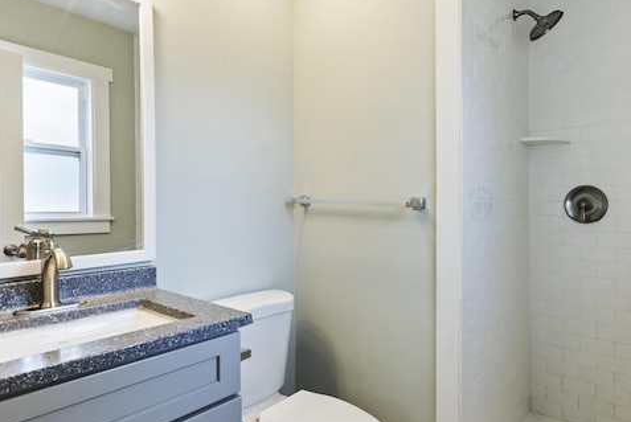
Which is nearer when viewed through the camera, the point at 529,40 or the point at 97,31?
the point at 97,31

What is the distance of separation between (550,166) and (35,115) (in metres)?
2.31

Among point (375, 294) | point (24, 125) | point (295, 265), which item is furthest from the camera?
point (295, 265)

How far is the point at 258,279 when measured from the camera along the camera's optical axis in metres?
1.87

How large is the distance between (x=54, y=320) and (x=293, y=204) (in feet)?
3.54

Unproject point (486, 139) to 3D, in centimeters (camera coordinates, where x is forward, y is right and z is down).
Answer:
(161, 72, -30)

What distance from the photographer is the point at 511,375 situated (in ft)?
6.22

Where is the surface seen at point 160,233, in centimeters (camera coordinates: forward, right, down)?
(155, -57, 8)

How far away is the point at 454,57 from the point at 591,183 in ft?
3.89

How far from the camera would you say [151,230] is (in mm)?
1505

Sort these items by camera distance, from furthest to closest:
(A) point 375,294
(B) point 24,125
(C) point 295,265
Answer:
(C) point 295,265 > (A) point 375,294 > (B) point 24,125

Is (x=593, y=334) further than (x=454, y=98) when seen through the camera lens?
Yes

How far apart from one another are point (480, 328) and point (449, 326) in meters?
0.23

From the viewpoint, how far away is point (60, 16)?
1356 mm

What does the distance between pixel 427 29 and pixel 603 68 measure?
1.14m

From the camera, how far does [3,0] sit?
1.26 m

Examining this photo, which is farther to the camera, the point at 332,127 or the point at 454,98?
the point at 332,127

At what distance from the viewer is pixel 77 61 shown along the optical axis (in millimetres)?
1396

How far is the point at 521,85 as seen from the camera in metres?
2.04

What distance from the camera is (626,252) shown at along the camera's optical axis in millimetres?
1858

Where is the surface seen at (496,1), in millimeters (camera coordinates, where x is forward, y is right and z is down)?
(1711, 822, -944)

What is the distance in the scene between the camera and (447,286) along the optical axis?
1.43m

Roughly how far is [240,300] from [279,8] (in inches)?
54.6
